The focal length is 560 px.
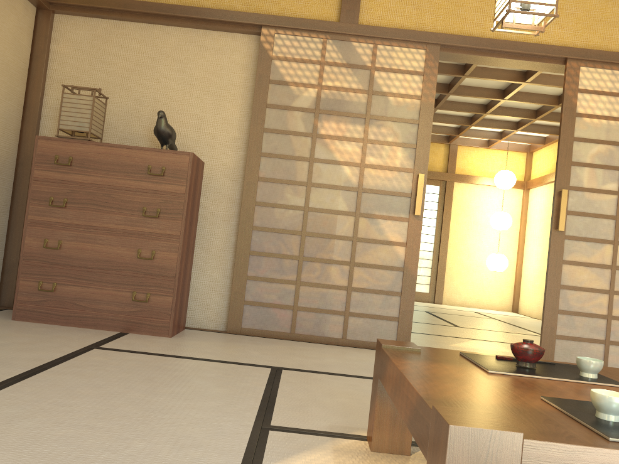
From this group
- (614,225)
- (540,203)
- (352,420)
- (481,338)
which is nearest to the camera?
(352,420)

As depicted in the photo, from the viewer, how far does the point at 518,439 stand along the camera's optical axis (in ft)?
3.17

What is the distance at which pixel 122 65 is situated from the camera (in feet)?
13.7

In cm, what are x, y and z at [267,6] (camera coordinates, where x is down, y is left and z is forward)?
(-171, 32, 421)

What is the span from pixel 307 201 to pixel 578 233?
198 centimetres

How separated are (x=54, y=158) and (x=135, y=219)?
2.15 ft

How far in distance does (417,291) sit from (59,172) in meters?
7.53

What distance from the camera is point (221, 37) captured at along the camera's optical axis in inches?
165

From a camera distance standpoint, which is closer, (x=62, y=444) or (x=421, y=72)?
(x=62, y=444)

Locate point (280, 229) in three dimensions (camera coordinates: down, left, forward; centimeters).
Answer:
(-2, 21, 404)

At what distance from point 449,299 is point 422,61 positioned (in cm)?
663

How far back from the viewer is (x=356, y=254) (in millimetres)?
4037

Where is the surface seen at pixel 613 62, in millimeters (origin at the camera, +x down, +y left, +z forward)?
(-1237, -2220, 4073)

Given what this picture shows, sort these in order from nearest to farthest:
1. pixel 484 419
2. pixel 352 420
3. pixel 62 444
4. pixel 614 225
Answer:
pixel 484 419, pixel 62 444, pixel 352 420, pixel 614 225

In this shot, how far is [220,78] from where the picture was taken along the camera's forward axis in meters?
4.19

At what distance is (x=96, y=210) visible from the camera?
3554mm

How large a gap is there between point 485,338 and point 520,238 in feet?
16.7

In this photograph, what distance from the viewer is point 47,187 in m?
3.56

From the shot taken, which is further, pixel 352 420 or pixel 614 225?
pixel 614 225

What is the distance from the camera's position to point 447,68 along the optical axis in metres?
6.53

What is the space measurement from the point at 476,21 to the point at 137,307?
321cm

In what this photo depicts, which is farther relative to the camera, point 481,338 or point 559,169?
point 481,338

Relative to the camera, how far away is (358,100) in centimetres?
408
